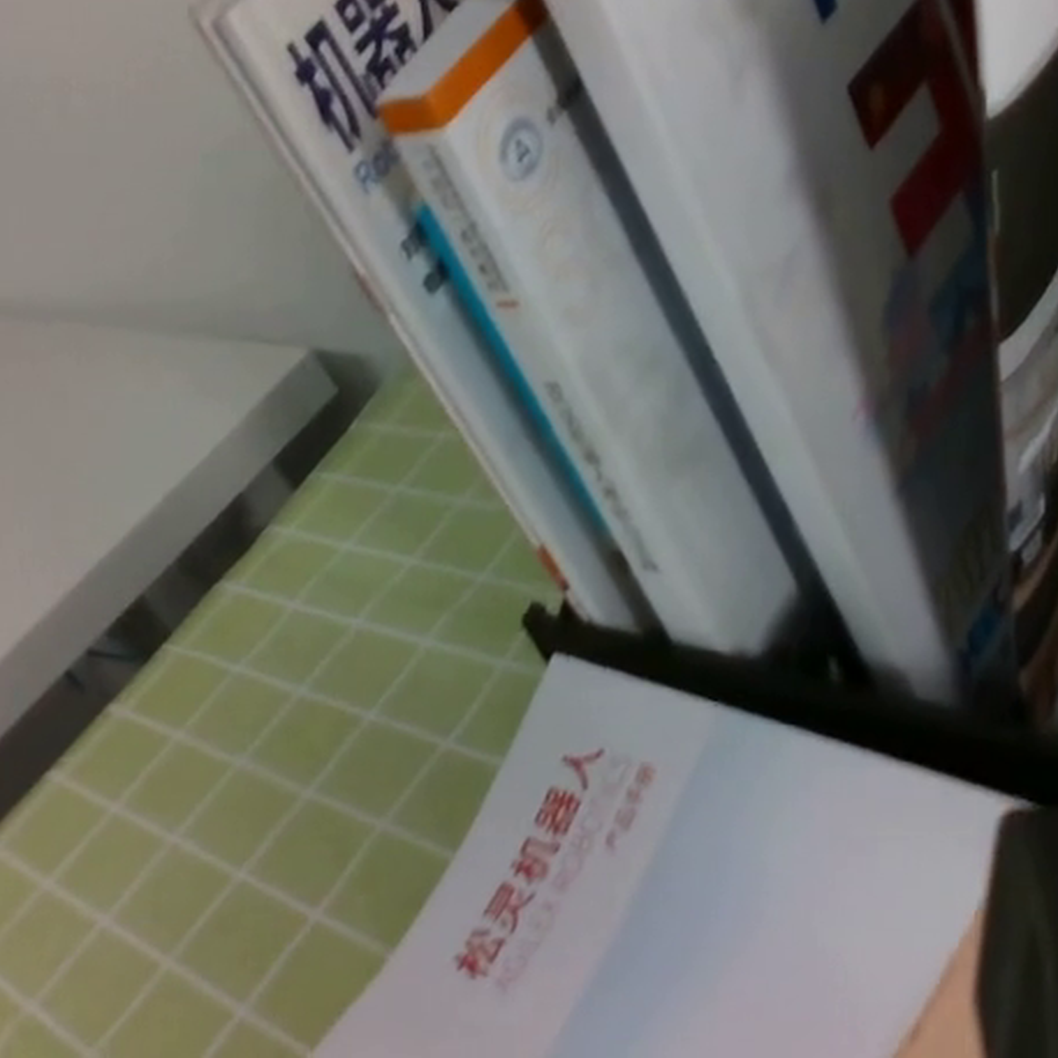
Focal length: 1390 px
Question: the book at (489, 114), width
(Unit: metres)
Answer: Probably around 0.039 m.

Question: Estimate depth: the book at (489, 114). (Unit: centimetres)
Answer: The camera is 29.2 cm from the book at (489, 114).

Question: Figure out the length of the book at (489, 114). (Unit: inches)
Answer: I'd say 6.9 in.

